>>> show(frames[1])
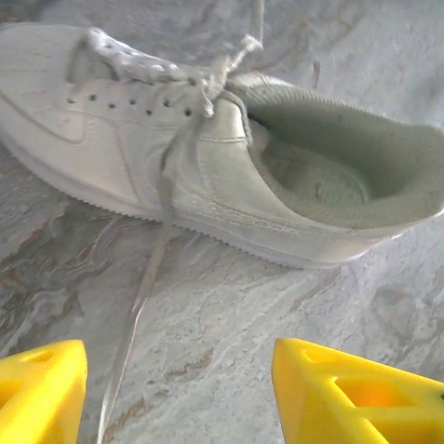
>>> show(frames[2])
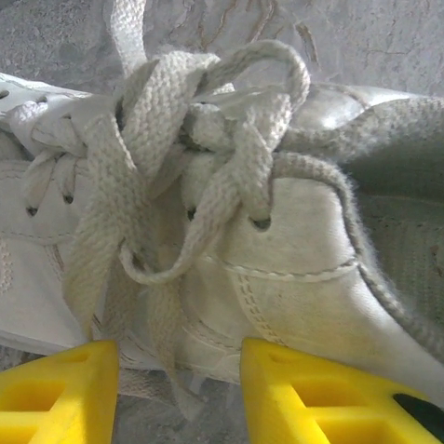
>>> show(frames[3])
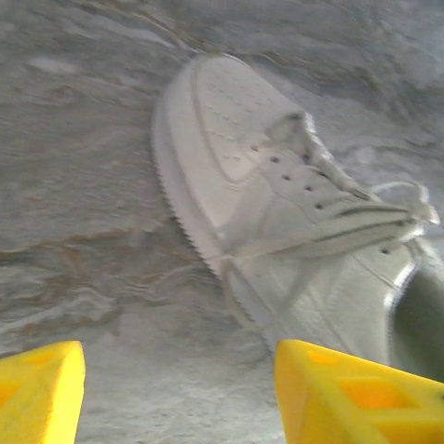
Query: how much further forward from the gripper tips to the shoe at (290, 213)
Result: roughly 4.7 in
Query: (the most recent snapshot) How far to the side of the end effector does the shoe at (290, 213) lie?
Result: right 2.5 in
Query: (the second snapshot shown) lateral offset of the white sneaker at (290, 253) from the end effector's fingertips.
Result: right 0.7 in
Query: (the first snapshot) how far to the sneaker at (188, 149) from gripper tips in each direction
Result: right 0.2 in, up 1.0 in and forward 4.4 in
